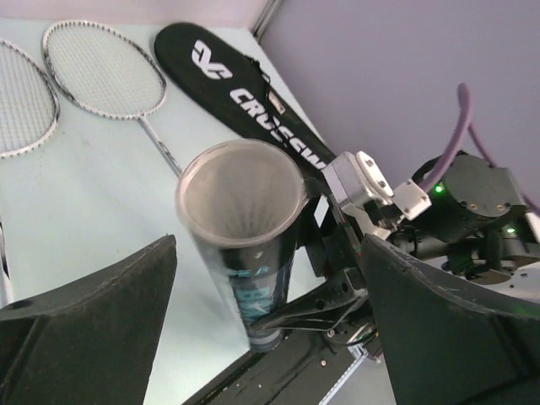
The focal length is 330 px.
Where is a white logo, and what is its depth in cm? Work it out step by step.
Pixel: (216, 71)
Edges: (194, 47), (222, 78)
Size in the image = √((222 − 194)² + (78 − 47)²) = 42 px
Real size ≈ 9.5 cm
Distance = focal length × real size / size in the image = 330 × 9.5 / 42 = 74.6 cm
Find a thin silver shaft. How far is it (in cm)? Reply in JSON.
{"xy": [145, 124], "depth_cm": 61.3}
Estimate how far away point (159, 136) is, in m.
0.623
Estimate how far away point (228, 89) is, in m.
0.774
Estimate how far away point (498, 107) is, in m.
0.656
